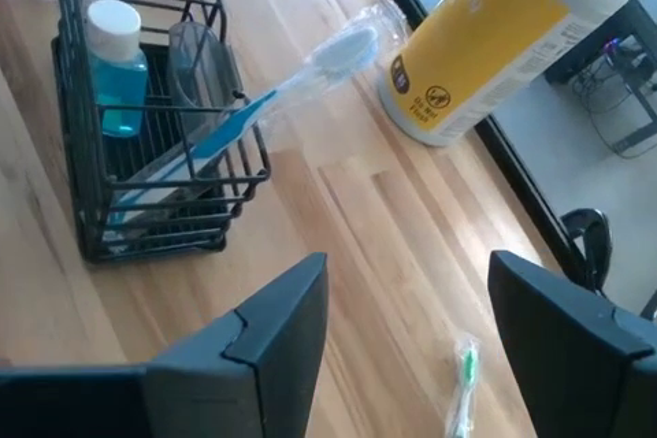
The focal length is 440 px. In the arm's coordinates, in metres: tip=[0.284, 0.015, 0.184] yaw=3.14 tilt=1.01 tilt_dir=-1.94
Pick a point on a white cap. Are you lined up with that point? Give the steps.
White cap: pixel (114, 22)
Going straight down, the gripper lands at: (226, 377)
Error right in the image ≈ -0.100 m
Error up in the image ≈ 0.134 m
Image right, in the arm's axes = (cos(yaw), sin(yaw)) = (cos(3.14), sin(3.14)) = (-1.000, 0.002)
Image up, in the arm's axes = (-sin(yaw), cos(yaw)) = (-0.002, -1.000)
Move = error right × image right + error up × image up = -0.100 × (-1.000, 0.002) + 0.134 × (-0.002, -1.000) = (0.100, -0.134) m
New position = tip + move = (0.284, 0.015) + (0.100, -0.134) = (0.384, -0.119) m
Distance to move = √(0.100² + (-0.134)²) = 0.167 m
Lined up (within 0.02 m)? 0.167 ≥ 0.02, so no
